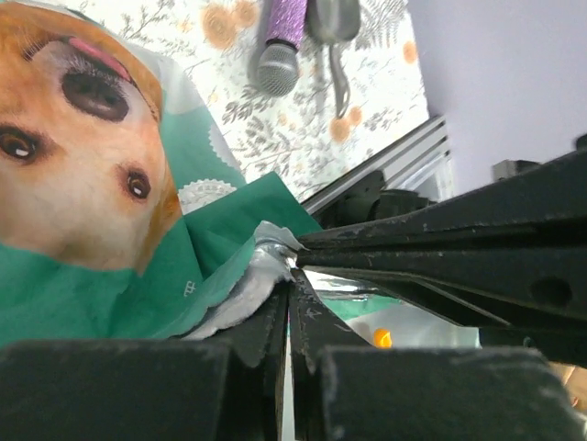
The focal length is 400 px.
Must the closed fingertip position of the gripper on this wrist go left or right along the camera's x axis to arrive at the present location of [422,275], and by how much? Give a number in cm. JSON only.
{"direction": "right", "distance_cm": 4.1}

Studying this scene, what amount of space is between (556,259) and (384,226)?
0.047m

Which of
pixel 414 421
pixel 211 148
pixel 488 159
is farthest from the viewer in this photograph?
pixel 488 159

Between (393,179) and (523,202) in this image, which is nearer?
(523,202)

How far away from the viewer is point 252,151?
0.487m

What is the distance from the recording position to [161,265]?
0.168 m

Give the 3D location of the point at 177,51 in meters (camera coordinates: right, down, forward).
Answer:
(-0.122, -0.177, 0.415)

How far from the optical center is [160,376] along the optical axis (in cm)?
3.2

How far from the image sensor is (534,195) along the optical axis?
105 millimetres

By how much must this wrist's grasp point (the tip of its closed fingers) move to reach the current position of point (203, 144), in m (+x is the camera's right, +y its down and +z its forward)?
(-0.049, -0.063, 0.073)

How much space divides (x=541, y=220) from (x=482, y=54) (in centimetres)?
65.9

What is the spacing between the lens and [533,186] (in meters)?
0.106

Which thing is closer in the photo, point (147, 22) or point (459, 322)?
point (459, 322)

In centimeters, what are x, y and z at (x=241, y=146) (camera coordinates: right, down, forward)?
(-6.2, -8.9, 47.7)

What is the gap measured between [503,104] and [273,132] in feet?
1.382

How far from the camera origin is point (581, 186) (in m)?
0.098

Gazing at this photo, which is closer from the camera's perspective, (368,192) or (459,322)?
(459,322)

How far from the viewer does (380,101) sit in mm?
633

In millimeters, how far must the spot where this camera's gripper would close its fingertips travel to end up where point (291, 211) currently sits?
31

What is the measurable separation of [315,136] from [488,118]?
350 mm

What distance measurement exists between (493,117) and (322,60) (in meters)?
0.343

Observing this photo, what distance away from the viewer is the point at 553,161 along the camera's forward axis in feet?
0.342

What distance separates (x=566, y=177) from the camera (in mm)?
100

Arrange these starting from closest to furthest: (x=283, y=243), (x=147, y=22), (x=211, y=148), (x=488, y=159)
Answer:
(x=283, y=243) → (x=211, y=148) → (x=147, y=22) → (x=488, y=159)

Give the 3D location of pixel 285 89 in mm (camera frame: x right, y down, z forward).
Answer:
(-9, -155, 468)

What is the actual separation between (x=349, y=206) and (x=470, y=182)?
0.345m

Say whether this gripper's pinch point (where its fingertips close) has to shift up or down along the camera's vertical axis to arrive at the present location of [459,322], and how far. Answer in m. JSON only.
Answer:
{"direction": "down", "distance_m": 0.020}
